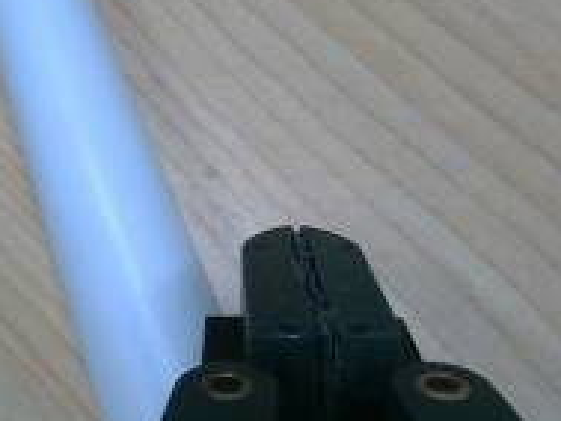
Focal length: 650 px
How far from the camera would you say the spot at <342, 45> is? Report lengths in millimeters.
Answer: 155mm.
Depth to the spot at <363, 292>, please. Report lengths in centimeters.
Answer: 8.6cm.
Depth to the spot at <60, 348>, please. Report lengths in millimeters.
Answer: 123mm.
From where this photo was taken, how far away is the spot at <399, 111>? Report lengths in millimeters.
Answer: 146mm.
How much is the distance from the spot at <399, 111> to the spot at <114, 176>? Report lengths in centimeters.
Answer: 7.0cm.
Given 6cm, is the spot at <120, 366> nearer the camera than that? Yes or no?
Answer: No.
